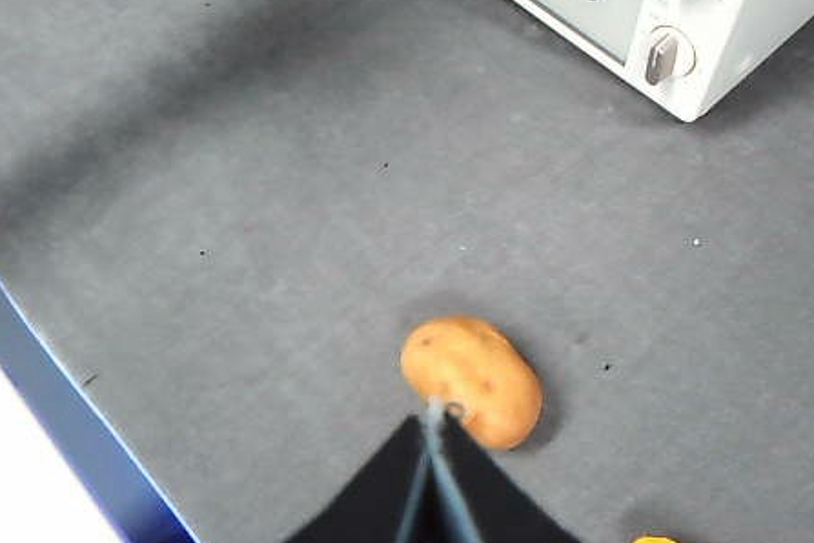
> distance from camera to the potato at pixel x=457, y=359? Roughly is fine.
~472 mm
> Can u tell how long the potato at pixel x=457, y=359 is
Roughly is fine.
~89 mm
